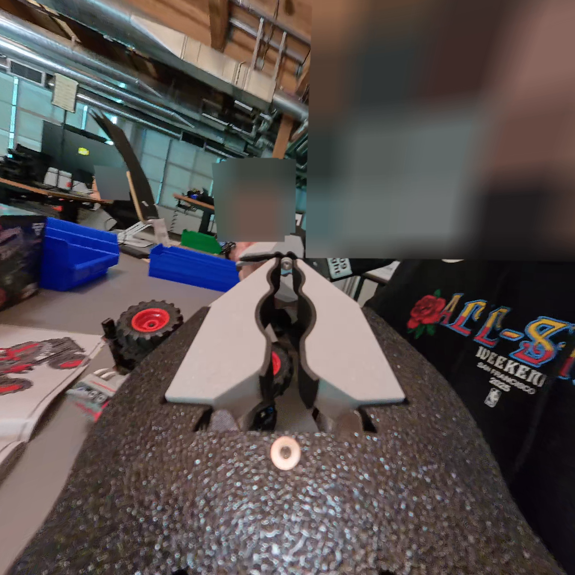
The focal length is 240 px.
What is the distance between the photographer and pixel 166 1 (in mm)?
3059

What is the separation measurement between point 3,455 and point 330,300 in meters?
0.261

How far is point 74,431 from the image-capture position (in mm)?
218

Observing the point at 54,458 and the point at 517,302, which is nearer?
the point at 54,458

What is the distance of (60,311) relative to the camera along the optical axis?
39.5 centimetres

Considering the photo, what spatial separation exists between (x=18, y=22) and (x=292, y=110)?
479.5 cm

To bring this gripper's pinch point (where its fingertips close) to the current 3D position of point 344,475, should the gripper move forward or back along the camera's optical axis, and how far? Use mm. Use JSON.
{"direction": "back", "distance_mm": 106}

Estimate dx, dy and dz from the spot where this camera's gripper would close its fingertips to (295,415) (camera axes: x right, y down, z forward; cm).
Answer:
(1.1, 18.7, 17.2)

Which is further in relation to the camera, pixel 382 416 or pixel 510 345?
pixel 510 345

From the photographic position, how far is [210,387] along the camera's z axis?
0.067m

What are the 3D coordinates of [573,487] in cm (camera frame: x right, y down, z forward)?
(19.4, 13.5, 16.3)

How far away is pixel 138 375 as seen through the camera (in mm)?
70

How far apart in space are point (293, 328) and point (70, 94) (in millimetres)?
4068

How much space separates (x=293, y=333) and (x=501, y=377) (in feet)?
0.754

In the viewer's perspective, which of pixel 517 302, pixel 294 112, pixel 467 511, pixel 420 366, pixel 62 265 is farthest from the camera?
pixel 294 112

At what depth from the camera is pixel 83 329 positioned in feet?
1.209

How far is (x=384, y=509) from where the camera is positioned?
4.3cm

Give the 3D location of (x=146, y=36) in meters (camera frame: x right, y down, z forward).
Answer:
(-1.596, -2.844, 2.739)

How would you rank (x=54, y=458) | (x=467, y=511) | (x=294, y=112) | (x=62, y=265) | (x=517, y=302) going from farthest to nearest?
(x=294, y=112), (x=62, y=265), (x=517, y=302), (x=54, y=458), (x=467, y=511)

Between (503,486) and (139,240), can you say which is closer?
(503,486)

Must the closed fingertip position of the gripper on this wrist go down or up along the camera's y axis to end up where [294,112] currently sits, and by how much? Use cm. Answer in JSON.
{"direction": "up", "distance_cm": 246.3}

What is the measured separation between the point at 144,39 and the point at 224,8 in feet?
3.227

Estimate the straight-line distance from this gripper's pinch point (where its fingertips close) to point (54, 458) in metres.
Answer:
0.243

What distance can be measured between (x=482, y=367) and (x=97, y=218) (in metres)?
4.742

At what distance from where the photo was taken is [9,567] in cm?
13.5

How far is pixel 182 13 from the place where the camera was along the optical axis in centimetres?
313.9

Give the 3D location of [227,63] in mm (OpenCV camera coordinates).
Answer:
(-756, -2802, 3024)
